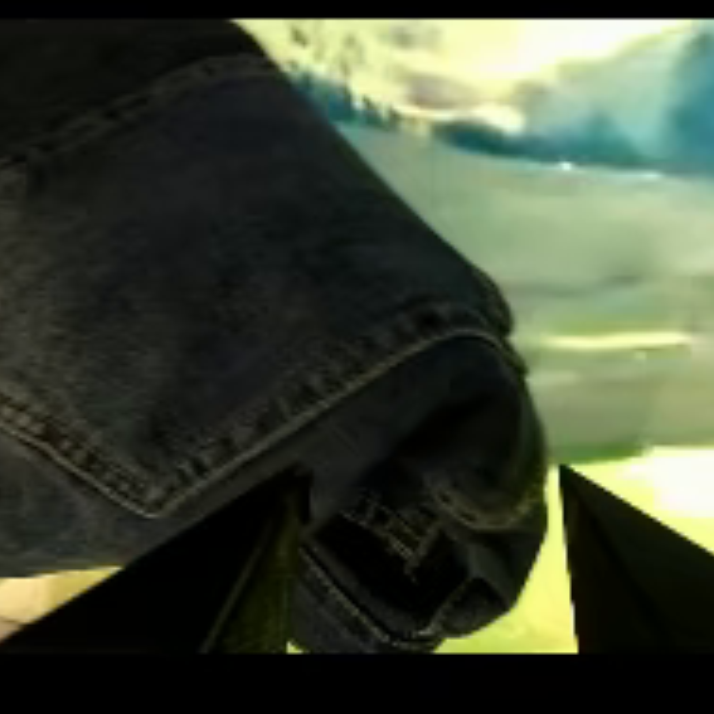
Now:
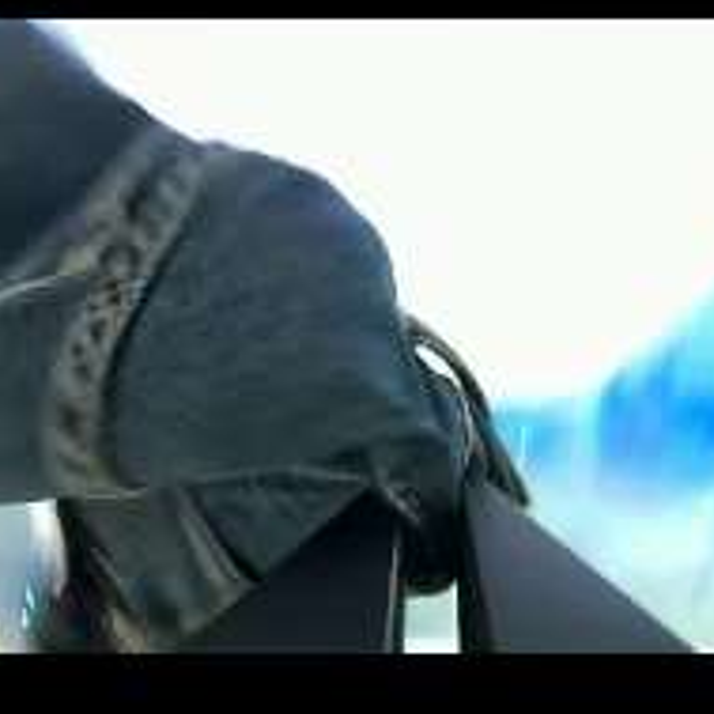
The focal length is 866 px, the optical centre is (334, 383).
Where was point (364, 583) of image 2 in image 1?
on the gripper
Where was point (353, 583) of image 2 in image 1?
on the gripper
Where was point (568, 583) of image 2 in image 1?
on the gripper
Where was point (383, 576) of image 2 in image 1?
on the gripper
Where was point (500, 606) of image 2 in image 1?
on the gripper
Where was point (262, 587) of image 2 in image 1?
on the gripper
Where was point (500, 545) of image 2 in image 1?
on the gripper
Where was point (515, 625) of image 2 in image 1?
on the gripper
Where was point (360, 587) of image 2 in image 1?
on the gripper
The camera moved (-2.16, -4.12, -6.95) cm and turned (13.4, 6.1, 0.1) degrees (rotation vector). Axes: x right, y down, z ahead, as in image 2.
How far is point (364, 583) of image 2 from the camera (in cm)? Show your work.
In image 1: it moves with the camera, so can't triangulate
Depth ≈ 11.6 cm
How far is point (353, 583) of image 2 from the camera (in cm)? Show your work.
In image 1: it moves with the camera, so can't triangulate
Depth ≈ 11.6 cm
